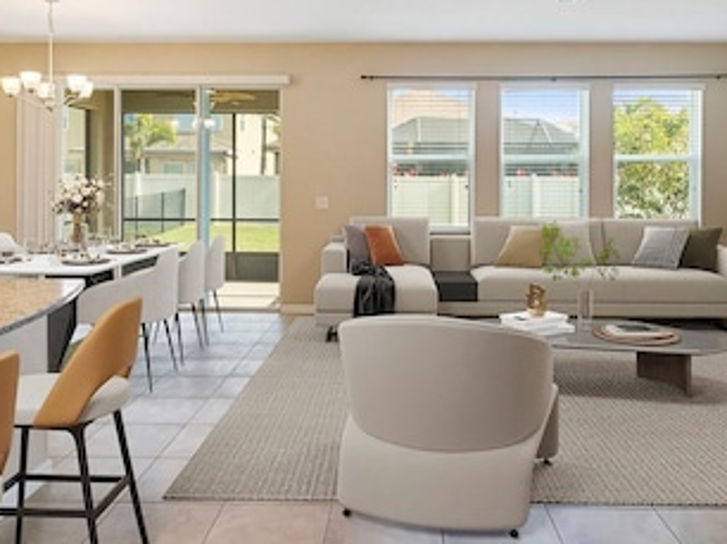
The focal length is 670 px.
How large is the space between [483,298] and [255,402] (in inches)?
97.7

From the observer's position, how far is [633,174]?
6.71 meters

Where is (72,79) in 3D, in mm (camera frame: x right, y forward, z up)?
(-2270, 5163, 1528)

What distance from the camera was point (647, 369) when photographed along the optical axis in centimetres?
447

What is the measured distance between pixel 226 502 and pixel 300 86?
15.3 feet

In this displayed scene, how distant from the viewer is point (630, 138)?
263 inches

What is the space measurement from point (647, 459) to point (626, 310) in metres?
2.75

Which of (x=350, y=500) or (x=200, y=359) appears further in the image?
(x=200, y=359)

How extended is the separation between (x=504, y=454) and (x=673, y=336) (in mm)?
2274

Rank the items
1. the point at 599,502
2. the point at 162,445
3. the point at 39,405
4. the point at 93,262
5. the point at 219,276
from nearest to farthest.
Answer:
the point at 39,405 < the point at 599,502 < the point at 162,445 < the point at 93,262 < the point at 219,276

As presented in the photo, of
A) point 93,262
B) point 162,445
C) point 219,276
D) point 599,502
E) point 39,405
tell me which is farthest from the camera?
point 219,276

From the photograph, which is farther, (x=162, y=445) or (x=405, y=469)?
(x=162, y=445)

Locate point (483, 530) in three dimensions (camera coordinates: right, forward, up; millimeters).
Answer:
(444, 2571, -921)

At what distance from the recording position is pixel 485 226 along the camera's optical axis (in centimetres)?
648

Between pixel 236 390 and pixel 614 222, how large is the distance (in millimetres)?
3956

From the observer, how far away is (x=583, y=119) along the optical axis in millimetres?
6655

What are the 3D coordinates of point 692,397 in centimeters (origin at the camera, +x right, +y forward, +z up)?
(203, 419, -75)

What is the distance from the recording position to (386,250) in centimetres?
629

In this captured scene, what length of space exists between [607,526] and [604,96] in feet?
16.2

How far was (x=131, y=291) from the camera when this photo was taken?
3.88m

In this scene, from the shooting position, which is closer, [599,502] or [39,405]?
[39,405]

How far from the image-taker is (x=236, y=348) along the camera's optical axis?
5.57 meters

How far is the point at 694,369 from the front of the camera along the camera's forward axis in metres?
4.83
